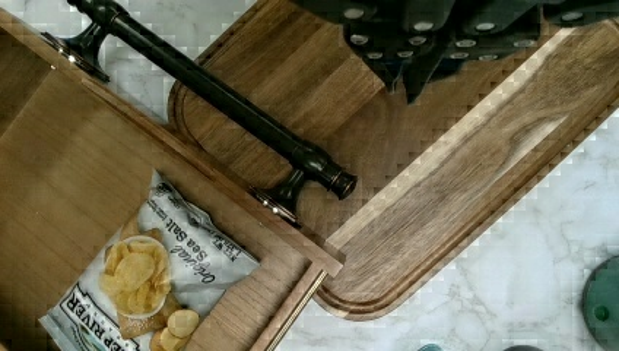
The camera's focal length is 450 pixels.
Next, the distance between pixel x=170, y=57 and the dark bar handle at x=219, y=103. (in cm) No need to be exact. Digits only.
6
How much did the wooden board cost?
I can't tell from the photo.
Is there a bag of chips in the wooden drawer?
Yes, there is.
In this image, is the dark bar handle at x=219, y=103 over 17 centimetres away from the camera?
yes
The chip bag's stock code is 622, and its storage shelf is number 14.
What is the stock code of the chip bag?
The chip bag's stock code is 622.
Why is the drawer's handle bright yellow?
It isn't yellow; it's dark, nearly black.
